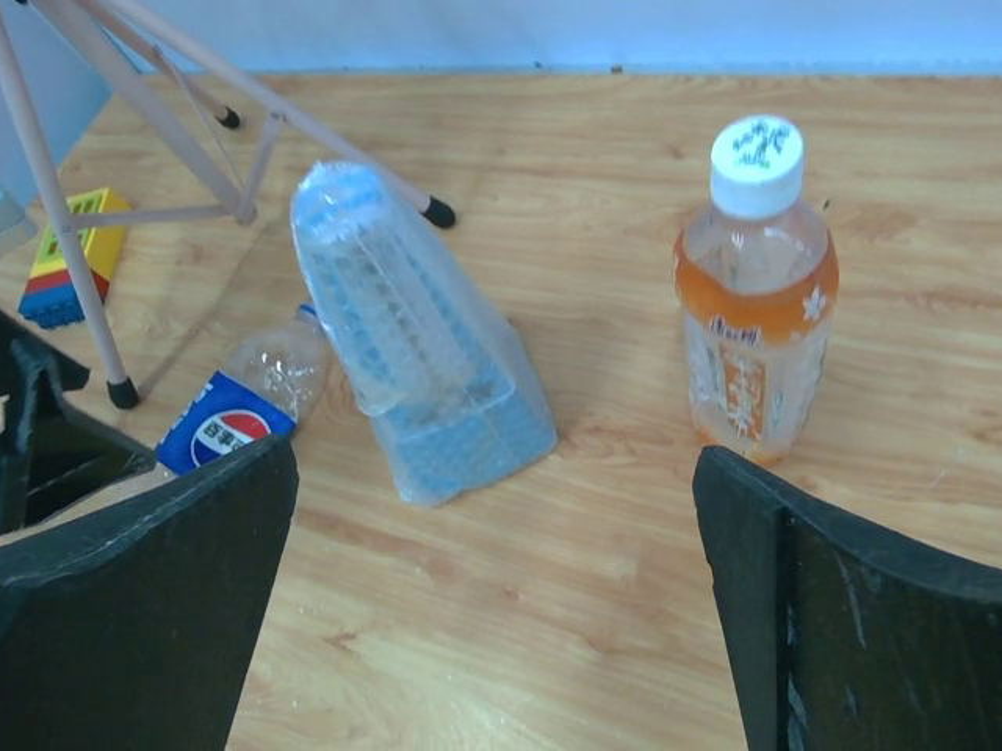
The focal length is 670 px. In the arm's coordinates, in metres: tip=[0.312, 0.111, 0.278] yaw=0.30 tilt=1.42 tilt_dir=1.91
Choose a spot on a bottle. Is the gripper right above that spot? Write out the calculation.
Bottle: pixel (753, 249)
Spot straight below the gripper: (637, 640)
Gap right in the picture: about 0.074 m
Gap up in the picture: about 0.103 m
Picture right, in the arm's axes = (cos(yaw), sin(yaw)) = (cos(0.30), sin(0.30)) = (0.955, 0.296)
Picture up, in the arm's axes = (-sin(yaw), cos(yaw)) = (-0.296, 0.955)
Move = gap right * picture right + gap up * picture up = 0.074 * (0.955, 0.296) + 0.103 * (-0.296, 0.955) = (0.040, 0.120) m
New position = tip + move = (0.312, 0.111) + (0.040, 0.120) = (0.352, 0.231) m
Distance to move = sqrt(0.040^2 + 0.120^2) = 0.126 m
Lined up (within 0.02 m)? 0.126 >= 0.02, so no
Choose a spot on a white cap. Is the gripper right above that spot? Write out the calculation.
White cap: pixel (758, 144)
Spot straight below the gripper: (637, 640)
Gap right in the picture: about 0.077 m
Gap up in the picture: about 0.117 m
Picture right, in the arm's axes = (cos(yaw), sin(yaw)) = (cos(0.30), sin(0.30)) = (0.955, 0.296)
Picture up, in the arm's axes = (-sin(yaw), cos(yaw)) = (-0.296, 0.955)
Move = gap right * picture right + gap up * picture up = 0.077 * (0.955, 0.296) + 0.117 * (-0.296, 0.955) = (0.039, 0.135) m
New position = tip + move = (0.312, 0.111) + (0.039, 0.135) = (0.351, 0.246) m
Distance to move = sqrt(0.039^2 + 0.135^2) = 0.141 m
Lined up (within 0.02 m)? 0.141 >= 0.02, so no
